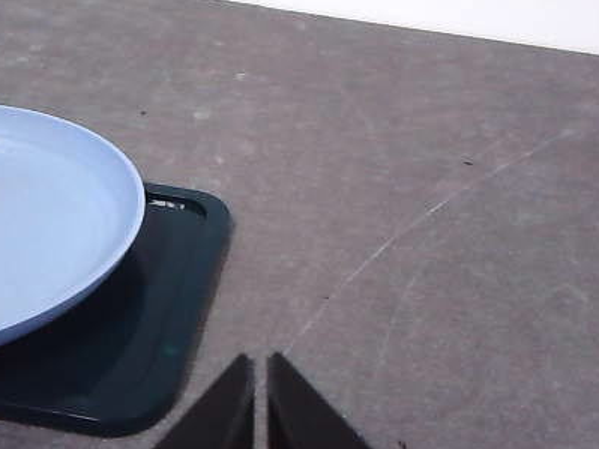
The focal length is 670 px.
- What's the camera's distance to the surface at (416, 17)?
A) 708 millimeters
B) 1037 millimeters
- A) 708 millimeters
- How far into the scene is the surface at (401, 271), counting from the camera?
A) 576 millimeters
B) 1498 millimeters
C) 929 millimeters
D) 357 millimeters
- D) 357 millimeters
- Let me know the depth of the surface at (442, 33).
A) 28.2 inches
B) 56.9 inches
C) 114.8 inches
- A) 28.2 inches
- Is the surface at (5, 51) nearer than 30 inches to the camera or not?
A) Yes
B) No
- A) Yes
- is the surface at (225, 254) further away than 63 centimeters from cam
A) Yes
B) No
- B) No
